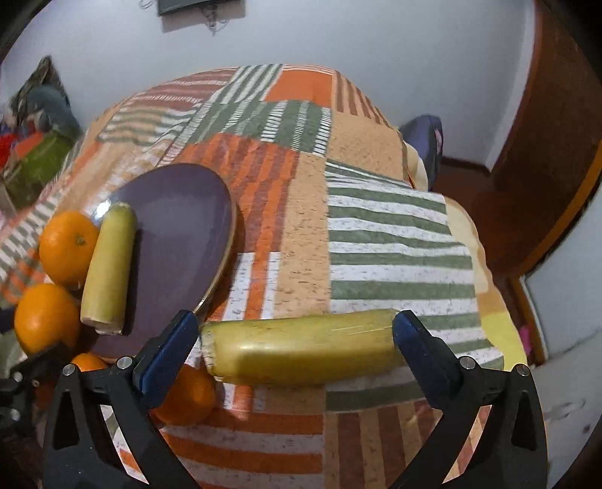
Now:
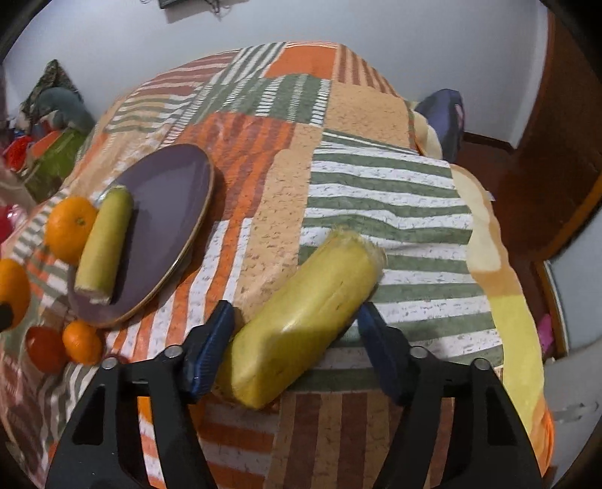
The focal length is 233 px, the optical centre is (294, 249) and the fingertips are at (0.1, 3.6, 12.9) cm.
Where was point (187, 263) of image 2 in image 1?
[213, 295]
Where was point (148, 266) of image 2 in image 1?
[164, 296]
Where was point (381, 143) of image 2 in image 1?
[378, 175]
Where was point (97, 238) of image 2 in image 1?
[103, 262]
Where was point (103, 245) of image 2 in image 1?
[110, 271]
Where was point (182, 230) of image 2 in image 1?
[207, 259]
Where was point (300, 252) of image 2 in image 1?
[332, 287]
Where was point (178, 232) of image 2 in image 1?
[202, 262]
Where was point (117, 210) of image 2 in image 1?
[123, 230]
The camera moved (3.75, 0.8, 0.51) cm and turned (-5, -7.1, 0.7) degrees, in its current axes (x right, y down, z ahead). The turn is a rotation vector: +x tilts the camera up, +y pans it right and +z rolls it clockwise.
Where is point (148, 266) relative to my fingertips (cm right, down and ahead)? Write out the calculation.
Match in image 1: (164, 296)
Lens distortion: too large to triangulate
Depth by eye ≈ 14.4 cm
Right of the camera ≈ -10.5 cm
Down from the camera ≈ 1.2 cm
Offset = (right, down, depth) − fingertips = (-10.5, 1.2, 14.4) − (0.1, 3.6, 12.9) = (-10.6, -2.4, 1.5) cm
Between the fingers? no
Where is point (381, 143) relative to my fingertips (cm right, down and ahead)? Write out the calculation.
Match in image 1: (378, 175)
Lens distortion: too large to triangulate
Depth by eye ≈ 25.5 cm
Right of the camera ≈ 10.9 cm
Down from the camera ≈ -13.2 cm
Offset = (right, down, depth) − fingertips = (10.9, -13.2, 25.5) − (0.1, 3.6, 12.9) = (10.8, -16.8, 12.6) cm
Between the fingers? no
